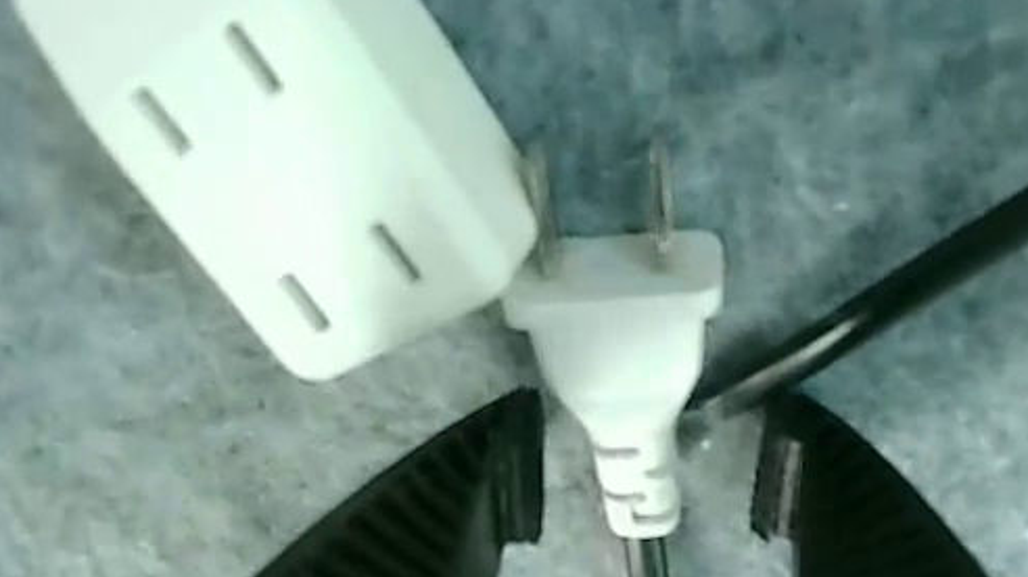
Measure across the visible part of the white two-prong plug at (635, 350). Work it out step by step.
Actual size: about 2.1 cm
Edges: (551, 393), (719, 309)
Apparent size = sqrt((719 - 551)^2 + (393 - 309)^2) = 188 px
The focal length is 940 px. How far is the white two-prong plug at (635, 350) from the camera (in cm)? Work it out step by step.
Distance = focal length * actual size / apparent size = 940 * 2.1 / 188 = 10.5 cm
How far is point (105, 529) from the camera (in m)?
0.136
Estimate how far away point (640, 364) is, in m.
0.101
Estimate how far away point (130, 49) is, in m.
0.081
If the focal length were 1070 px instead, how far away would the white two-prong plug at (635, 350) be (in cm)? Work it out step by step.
Distance = focal length * actual size / apparent size = 1070 * 2.1 / 188 = 12.0 cm
